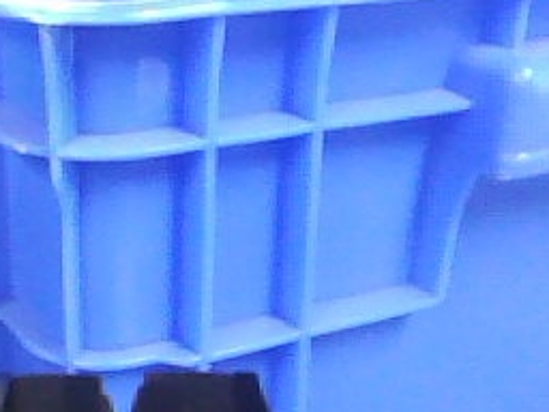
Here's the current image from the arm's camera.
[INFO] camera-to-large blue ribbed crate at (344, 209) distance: 24.6 centimetres
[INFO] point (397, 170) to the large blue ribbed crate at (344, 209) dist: 1.6 centimetres
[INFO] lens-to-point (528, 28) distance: 25.5 centimetres
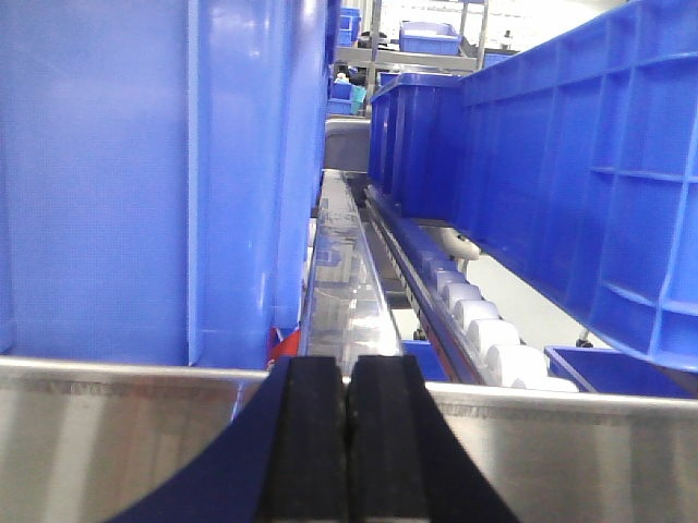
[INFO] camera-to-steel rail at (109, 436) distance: 19.5 centimetres
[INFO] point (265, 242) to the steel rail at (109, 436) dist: 9.1 centimetres
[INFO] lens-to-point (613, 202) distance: 26.7 centimetres
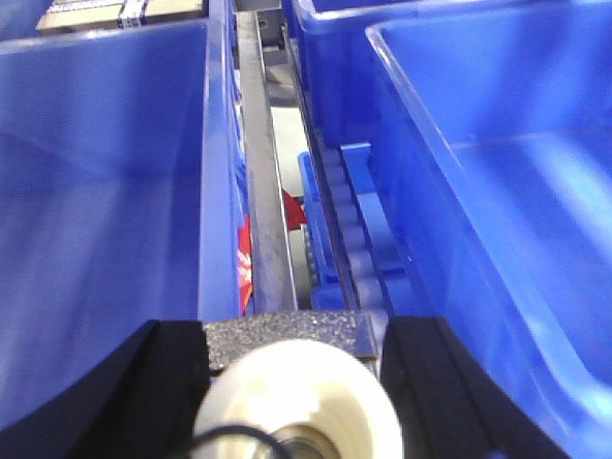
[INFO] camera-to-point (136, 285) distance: 46.3 centimetres
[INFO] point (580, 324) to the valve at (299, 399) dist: 40.8 centimetres
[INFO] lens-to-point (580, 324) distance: 43.4 centimetres
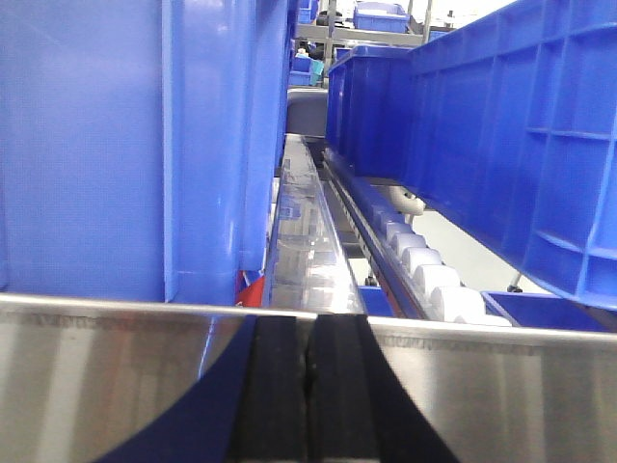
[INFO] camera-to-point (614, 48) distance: 21.9 centimetres
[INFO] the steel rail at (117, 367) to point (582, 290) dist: 23.2 centimetres
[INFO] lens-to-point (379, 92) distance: 60.2 centimetres
